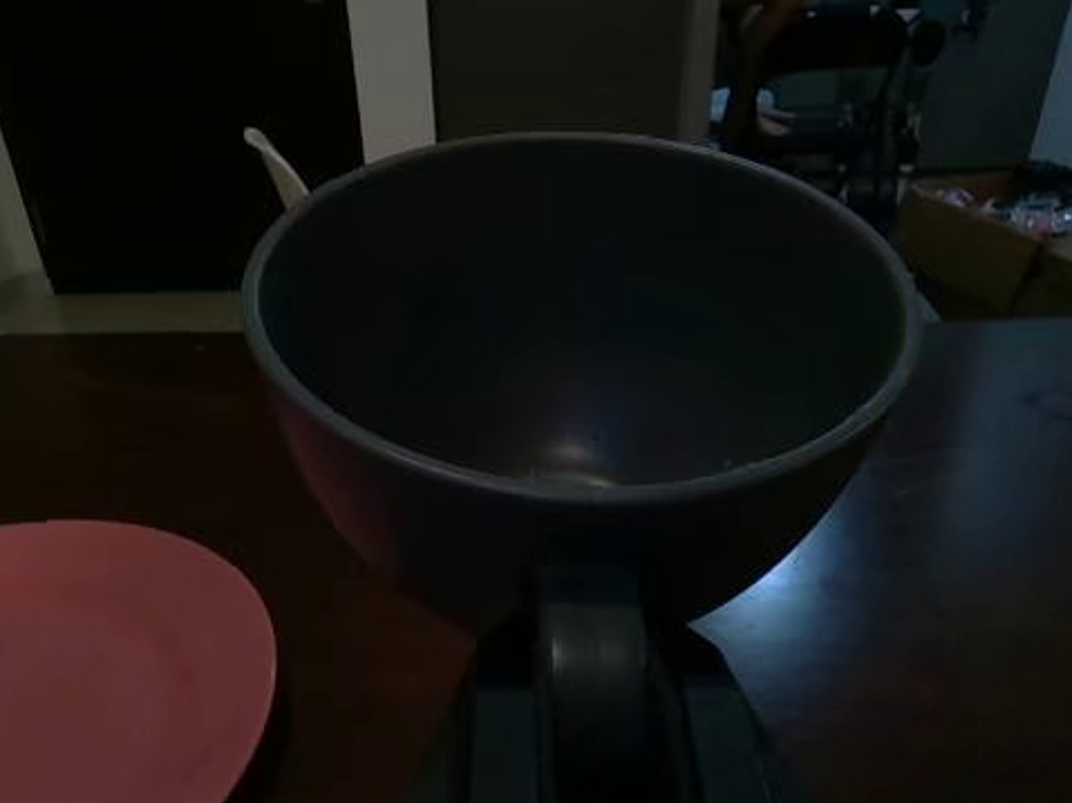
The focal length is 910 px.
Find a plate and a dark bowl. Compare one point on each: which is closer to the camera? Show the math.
Plate: at (12, 714), depth ≈ 25.2 cm
Dark bowl: at (544, 350), depth ≈ 17.6 cm
Depths: 17.6 < 25.2
Answer: dark bowl
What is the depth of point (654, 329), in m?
0.172
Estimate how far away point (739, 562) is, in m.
0.107
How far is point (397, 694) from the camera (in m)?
0.252
